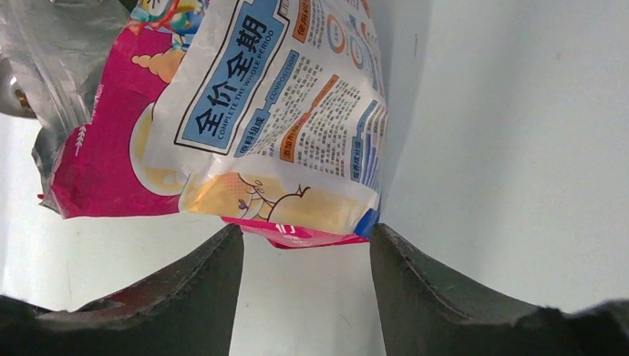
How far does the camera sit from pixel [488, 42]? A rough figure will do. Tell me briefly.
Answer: In camera coordinates, pixel [488, 42] has a depth of 42 centimeters.
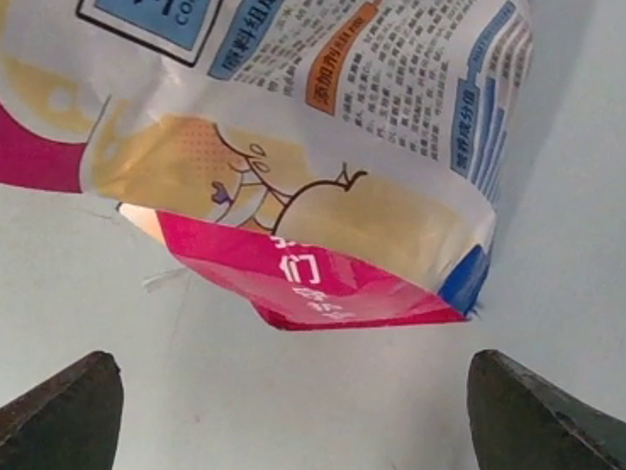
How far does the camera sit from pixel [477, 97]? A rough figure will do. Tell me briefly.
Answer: In camera coordinates, pixel [477, 97] has a depth of 27 centimeters.
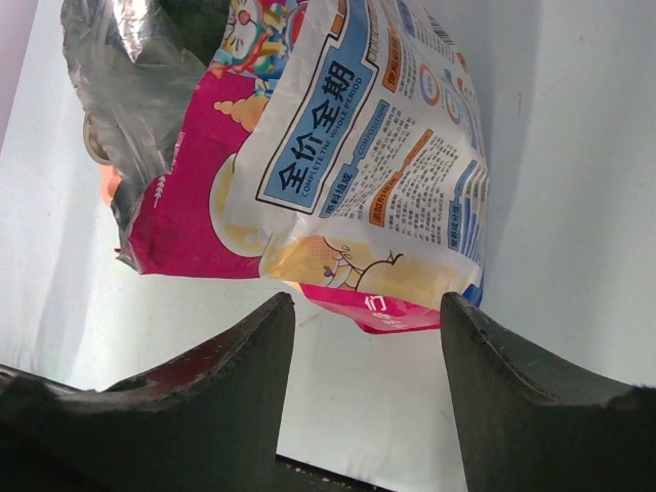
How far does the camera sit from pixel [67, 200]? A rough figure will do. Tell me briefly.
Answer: In camera coordinates, pixel [67, 200] has a depth of 71 centimeters.
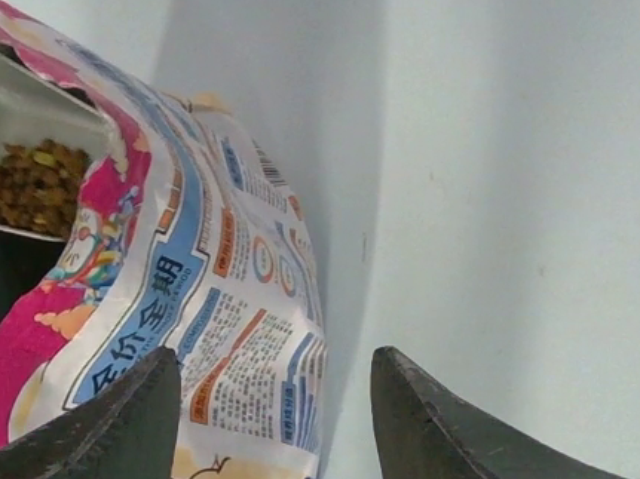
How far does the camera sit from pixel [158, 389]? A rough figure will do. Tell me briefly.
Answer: In camera coordinates, pixel [158, 389] has a depth of 12 centimeters.
